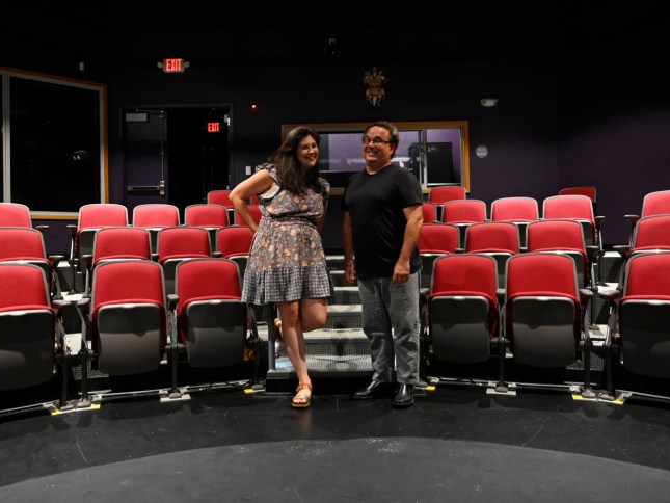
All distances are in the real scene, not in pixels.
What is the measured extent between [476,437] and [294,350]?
2.77 ft

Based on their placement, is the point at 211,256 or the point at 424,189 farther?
the point at 424,189

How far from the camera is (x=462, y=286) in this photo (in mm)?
2792

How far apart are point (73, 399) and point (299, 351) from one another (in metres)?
1.14

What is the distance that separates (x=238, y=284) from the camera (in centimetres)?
282

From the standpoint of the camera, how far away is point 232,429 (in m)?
2.16

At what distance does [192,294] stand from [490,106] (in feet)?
15.1

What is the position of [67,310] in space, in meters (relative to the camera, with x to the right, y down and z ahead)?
(-1.67, 0.36, 3.30)

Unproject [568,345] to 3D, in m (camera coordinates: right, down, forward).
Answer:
(1.09, 0.44, 2.49)

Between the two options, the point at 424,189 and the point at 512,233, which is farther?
the point at 424,189

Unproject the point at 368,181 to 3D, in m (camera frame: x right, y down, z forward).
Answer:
(0.15, -0.31, 2.36)

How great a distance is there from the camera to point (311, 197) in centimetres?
232

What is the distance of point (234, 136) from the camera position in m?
6.15

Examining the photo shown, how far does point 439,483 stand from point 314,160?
137 cm

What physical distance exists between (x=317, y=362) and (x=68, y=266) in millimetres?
2422

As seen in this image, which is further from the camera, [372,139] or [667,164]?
[667,164]

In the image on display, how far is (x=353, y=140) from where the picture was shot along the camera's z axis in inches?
269

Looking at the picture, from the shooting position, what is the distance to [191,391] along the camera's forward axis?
8.72 feet

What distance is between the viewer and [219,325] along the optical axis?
263 cm

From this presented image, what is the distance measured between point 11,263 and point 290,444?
1661 mm

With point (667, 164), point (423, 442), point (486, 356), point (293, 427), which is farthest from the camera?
point (667, 164)

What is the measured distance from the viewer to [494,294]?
274cm

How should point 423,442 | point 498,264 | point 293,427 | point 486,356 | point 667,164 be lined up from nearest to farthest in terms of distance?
point 423,442 → point 293,427 → point 486,356 → point 498,264 → point 667,164
